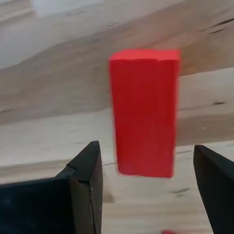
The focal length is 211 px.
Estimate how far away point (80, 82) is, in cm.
12.4
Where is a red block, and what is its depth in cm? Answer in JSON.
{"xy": [145, 112], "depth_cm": 9.6}
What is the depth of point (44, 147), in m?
0.148
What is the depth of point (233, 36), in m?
0.104
